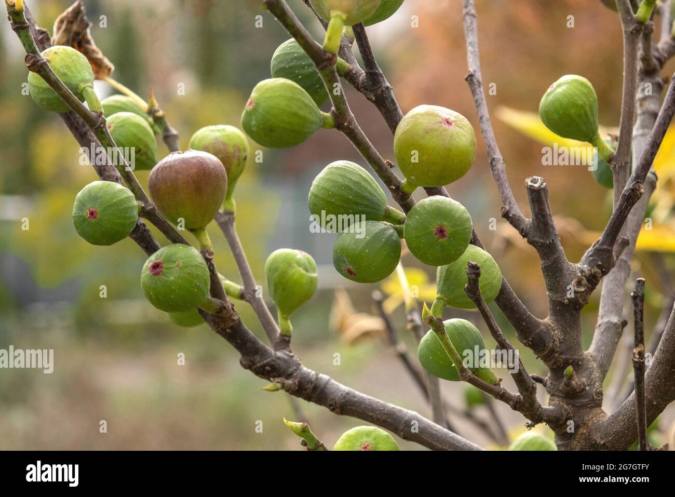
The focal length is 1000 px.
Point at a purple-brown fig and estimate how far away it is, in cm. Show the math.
Location: (188, 188)
Edge pixels: (150, 197), (227, 178)
Apparent size = √((227 − 150)² + (197 − 178)²) = 79 px
True size ≈ 4.2 cm
Distance from the camera = focal length × true size / apparent size = 1000 × 4.2 / 79 = 53.2 cm
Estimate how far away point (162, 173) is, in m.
0.527
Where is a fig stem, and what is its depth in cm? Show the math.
Location: (334, 32)
Edge pixels: (330, 53), (339, 11)
Apparent size = √((339 − 330)² + (53 − 11)²) = 43 px
True size ≈ 1.9 cm
Distance from the camera = focal length × true size / apparent size = 1000 × 1.9 / 43 = 44.2 cm
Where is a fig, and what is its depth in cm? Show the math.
Location: (348, 198)
Edge pixels: (310, 188), (404, 215)
Apparent size = √((404 − 310)² + (215 − 188)²) = 98 px
True size ≈ 5.1 cm
Distance from the camera = focal length × true size / apparent size = 1000 × 5.1 / 98 = 52.0 cm
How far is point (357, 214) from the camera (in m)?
0.518
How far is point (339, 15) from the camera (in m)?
0.449
